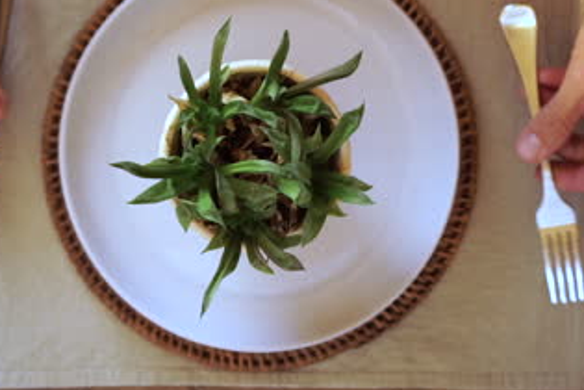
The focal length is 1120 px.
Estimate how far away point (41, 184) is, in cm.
77.5
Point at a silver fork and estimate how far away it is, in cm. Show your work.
Pixel: (551, 201)
Opposite edges: (514, 4), (570, 301)
Size in the image = √((570 - 514)² + (301 - 4)²) = 302 px
Actual size ≈ 20.3 cm
Distance = focal length · actual size / size in the image = 1120 · 20.3 / 302 = 75.3 cm
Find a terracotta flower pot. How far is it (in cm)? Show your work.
Pixel: (234, 73)
Opposite edges: (162, 130), (332, 101)
Size in the image = √((332 - 162)² + (130 - 101)²) = 172 px
Actual size ≈ 10.3 cm
Distance = focal length · actual size / size in the image = 1120 · 10.3 / 172 = 67.1 cm
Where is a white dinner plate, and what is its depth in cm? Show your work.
Pixel: (316, 43)
Opposite edges: (108, 17), (412, 277)
Size in the image = √((412 - 108)² + (277 - 17)²) = 400 px
Actual size ≈ 26.5 cm
Distance = focal length · actual size / size in the image = 1120 · 26.5 / 400 = 74.2 cm
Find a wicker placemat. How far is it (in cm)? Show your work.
Pixel: (340, 340)
Opposite edges: (65, 244), (466, 91)
Size in the image = √((466 - 65)² + (244 - 91)²) = 429 px
Actual size ≈ 29.0 cm
Distance = focal length · actual size / size in the image = 1120 · 29.0 / 429 = 75.7 cm
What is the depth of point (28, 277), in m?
0.777
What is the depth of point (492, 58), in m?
0.773
